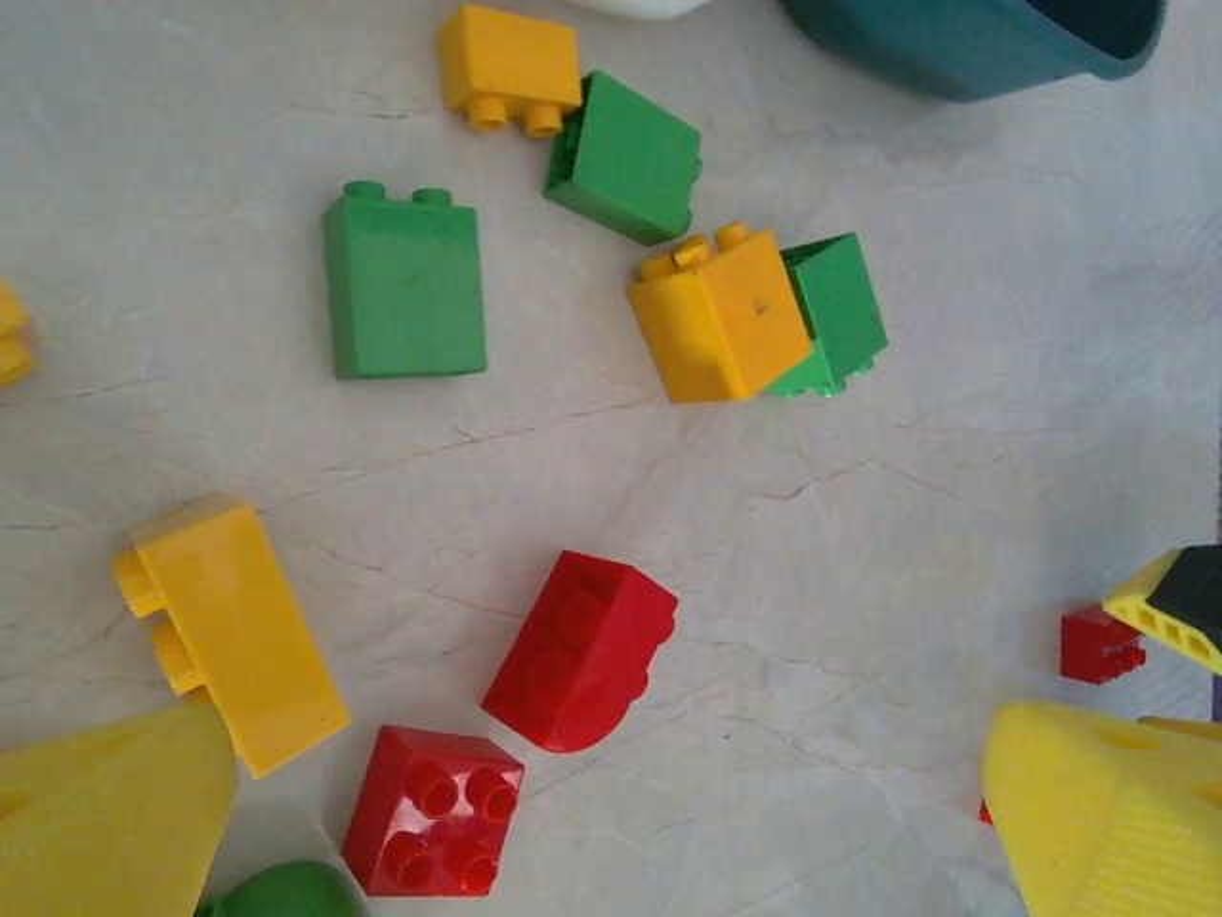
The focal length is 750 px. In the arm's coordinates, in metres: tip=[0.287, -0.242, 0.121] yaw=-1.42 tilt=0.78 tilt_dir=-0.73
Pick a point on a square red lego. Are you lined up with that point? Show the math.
Square red lego: pixel (434, 809)
Where the gripper would land if lowered vertically: (340, 617)
Error right in the picture ≈ 0.014 m
Error up in the picture ≈ -0.042 m
Picture right, in the arm's axes = (cos(yaw), sin(yaw)) = (cos(-1.42), sin(-1.42)) = (0.150, -0.989)
Picture up, in the arm's axes = (-sin(yaw), cos(yaw)) = (0.989, 0.150)
Move = error right · picture right + error up · picture up = 0.014 · (0.150, -0.989) + (-0.042) · (0.989, 0.150) = (-0.039, -0.020) m
Goal = tip + move = (0.287, -0.242) + (-0.039, -0.020) = (0.248, -0.262) m
Distance to move = √((-0.039)² + (-0.020)²) = 0.044 m
Lined up (within 0.02 m)? 0.044 ≥ 0.02, so no
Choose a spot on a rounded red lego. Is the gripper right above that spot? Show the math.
Rounded red lego: pixel (579, 650)
Where the gripper would land if lowered vertically: (340, 617)
Error right in the picture ≈ 0.047 m
Error up in the picture ≈ -0.010 m
Picture right, in the arm's axes = (cos(yaw), sin(yaw)) = (cos(-1.42), sin(-1.42)) = (0.150, -0.989)
Picture up, in the arm's axes = (-sin(yaw), cos(yaw)) = (0.989, 0.150)
Move = error right · picture right + error up · picture up = 0.047 · (0.150, -0.989) + (-0.010) · (0.989, 0.150) = (-0.003, -0.048) m
Goal = tip + move = (0.287, -0.242) + (-0.003, -0.048) = (0.284, -0.290) m
Distance to move = √((-0.003)² + (-0.048)²) = 0.048 m
Lined up (within 0.02 m)? 0.048 ≥ 0.02, so no
